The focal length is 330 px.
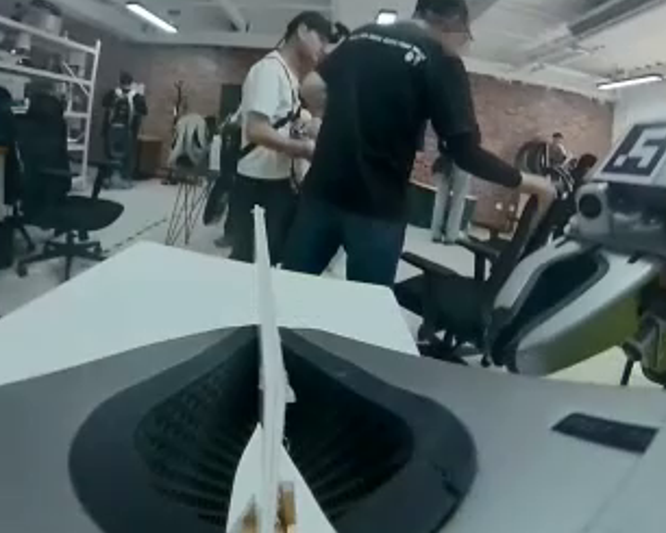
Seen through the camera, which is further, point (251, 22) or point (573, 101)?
point (573, 101)

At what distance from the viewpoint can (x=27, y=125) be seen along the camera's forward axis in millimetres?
1356

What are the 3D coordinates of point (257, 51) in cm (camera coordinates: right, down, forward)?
(-102.3, -308.1, 398.7)

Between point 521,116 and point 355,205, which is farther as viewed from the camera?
point 521,116

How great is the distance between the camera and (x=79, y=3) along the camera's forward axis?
101.26 inches

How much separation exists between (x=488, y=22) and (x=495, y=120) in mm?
1754

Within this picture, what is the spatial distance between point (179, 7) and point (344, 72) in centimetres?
434.7

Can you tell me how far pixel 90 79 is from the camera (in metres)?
2.97

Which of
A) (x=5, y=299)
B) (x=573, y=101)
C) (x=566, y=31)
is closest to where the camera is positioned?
(x=5, y=299)

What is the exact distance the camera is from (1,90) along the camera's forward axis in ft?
4.36

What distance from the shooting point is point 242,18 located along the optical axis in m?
3.71

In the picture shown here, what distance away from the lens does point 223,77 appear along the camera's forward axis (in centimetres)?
402.1

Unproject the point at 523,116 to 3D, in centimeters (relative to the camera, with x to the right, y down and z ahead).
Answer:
(336.7, -232.1, 503.1)

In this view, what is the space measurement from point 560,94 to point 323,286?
650.2 cm

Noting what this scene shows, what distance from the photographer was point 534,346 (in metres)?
0.17

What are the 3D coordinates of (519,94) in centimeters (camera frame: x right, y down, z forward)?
(332.2, -268.3, 492.2)

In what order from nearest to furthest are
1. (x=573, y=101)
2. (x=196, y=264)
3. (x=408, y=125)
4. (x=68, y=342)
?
1. (x=68, y=342)
2. (x=196, y=264)
3. (x=408, y=125)
4. (x=573, y=101)

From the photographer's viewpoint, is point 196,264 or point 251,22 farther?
point 251,22

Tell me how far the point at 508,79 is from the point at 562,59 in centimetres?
95.5

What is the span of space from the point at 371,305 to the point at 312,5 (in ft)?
14.87

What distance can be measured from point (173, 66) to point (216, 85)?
75.9 cm

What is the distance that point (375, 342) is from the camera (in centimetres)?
57.2

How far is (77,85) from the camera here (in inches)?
113.90
